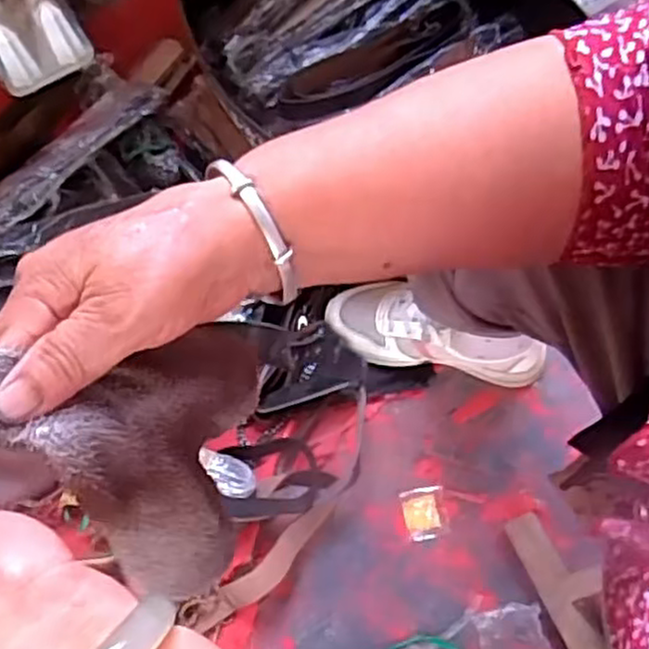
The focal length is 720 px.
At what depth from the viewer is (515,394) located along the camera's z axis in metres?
0.84

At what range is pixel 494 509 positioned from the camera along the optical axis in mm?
785

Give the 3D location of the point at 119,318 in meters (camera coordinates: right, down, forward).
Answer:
(-0.073, -0.001, 0.250)

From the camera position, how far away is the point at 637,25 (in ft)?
1.06

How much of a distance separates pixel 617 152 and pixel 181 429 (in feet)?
0.70

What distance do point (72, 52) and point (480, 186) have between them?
2.616 feet

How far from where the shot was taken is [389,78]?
84.9 centimetres

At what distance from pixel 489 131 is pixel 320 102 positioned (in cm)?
55.8

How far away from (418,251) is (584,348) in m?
0.18

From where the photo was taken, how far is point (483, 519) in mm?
779

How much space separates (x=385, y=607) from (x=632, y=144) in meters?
0.58

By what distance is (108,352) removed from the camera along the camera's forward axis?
253mm

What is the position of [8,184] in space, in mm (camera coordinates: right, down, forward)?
(-366, -160, 822)

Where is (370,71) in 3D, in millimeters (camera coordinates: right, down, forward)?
(49, -285, 850)

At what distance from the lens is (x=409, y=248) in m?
0.31

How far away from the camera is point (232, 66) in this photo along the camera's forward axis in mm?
830

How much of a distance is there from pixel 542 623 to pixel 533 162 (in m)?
0.58

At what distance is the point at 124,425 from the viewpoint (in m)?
0.27

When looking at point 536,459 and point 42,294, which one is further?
point 536,459
